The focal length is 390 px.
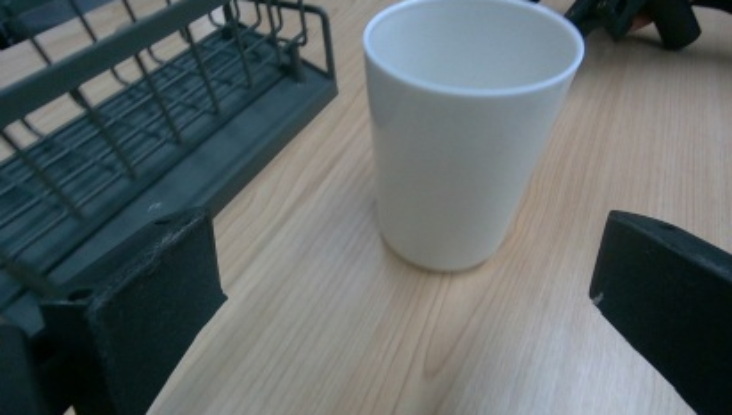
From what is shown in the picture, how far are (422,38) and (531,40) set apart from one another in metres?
0.04

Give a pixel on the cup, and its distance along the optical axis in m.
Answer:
(463, 148), 0.125 m

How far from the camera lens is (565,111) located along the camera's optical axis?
0.27 meters

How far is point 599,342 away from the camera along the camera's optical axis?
163 millimetres

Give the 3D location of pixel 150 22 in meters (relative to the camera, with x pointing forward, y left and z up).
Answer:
(0.155, 0.086, 0.074)

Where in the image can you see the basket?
[125, 130]

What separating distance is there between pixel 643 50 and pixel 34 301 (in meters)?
0.43

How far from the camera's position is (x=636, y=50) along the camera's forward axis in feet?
1.03

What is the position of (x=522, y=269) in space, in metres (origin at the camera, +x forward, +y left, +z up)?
(0.187, -0.076, -0.030)

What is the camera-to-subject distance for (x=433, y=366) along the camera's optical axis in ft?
0.52

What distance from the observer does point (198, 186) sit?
0.21m

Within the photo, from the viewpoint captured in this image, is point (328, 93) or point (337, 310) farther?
point (328, 93)

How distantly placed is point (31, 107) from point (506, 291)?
0.20 meters

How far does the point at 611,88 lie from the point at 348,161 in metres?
0.20

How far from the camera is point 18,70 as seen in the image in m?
0.34

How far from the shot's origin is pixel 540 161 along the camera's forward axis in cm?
23.4

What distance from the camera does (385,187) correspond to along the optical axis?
0.536 ft

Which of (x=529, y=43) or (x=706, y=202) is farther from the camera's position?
(x=706, y=202)

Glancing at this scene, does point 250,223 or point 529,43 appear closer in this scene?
point 529,43
